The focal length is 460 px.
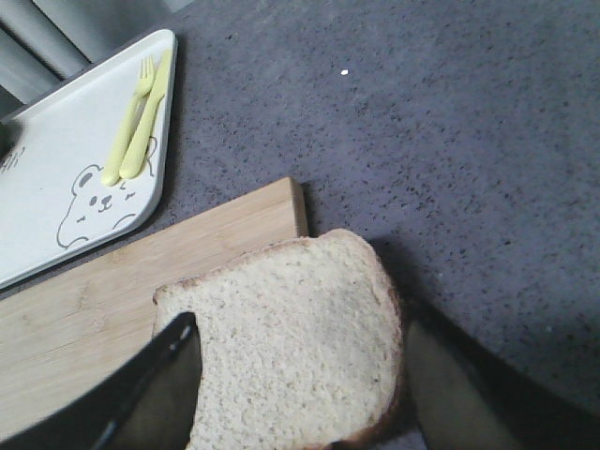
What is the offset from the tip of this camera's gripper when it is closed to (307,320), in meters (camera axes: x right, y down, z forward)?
(0.002, 0.017, 0.099)

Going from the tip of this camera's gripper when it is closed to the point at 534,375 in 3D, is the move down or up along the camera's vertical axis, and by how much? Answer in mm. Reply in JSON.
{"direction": "down", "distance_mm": 34}

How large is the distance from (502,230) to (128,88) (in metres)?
0.416

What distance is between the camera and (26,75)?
606 millimetres

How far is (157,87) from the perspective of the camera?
0.460 metres

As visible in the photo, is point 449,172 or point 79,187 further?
point 79,187

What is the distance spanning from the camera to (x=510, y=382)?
0.076 m

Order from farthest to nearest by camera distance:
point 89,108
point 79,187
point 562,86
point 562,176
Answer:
point 89,108 > point 79,187 > point 562,86 > point 562,176

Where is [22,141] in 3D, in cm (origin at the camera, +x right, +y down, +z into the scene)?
(-33.4, -8.9, 56.5)

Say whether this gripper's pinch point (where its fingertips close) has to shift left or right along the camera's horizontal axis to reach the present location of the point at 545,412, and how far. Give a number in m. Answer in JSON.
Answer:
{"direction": "right", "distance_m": 0.033}

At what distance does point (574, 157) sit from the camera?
0.228 metres

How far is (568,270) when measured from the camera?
0.203 metres

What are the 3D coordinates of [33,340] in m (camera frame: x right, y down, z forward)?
(-0.189, 0.091, 0.333)

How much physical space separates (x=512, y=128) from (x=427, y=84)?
68 mm

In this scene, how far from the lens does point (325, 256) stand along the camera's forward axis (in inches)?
8.96

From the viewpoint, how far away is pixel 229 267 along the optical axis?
254 millimetres

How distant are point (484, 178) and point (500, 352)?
91 mm

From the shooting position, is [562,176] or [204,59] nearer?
[562,176]

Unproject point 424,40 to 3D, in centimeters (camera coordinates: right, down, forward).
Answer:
(8.8, -12.0, 32.3)

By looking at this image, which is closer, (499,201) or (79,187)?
(499,201)

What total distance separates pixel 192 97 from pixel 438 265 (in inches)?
11.63

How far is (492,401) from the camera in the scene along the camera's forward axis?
71 millimetres

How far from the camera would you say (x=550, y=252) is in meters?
0.211

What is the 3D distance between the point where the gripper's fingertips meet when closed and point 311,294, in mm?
105

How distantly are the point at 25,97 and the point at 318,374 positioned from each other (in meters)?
0.623

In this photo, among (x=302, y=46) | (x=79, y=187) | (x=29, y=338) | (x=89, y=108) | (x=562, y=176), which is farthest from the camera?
(x=89, y=108)

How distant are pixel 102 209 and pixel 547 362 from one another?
0.350 metres
